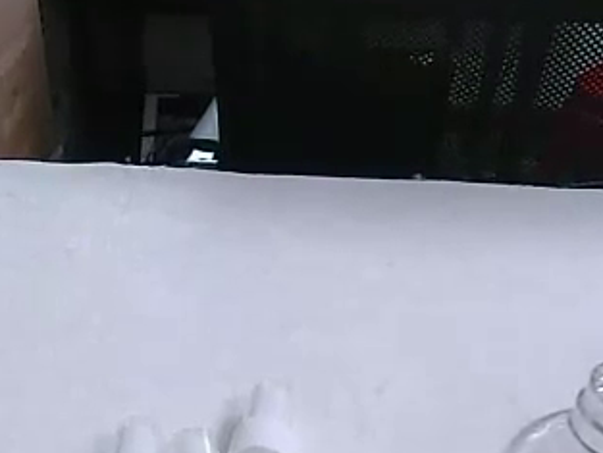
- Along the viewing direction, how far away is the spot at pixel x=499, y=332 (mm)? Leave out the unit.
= 388
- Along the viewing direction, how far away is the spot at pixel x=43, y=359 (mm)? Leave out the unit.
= 357
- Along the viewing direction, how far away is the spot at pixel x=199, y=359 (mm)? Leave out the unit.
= 363
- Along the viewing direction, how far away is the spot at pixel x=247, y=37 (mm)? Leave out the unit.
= 738
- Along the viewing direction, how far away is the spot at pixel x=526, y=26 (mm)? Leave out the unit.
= 714
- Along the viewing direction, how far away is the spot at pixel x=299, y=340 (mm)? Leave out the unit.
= 384
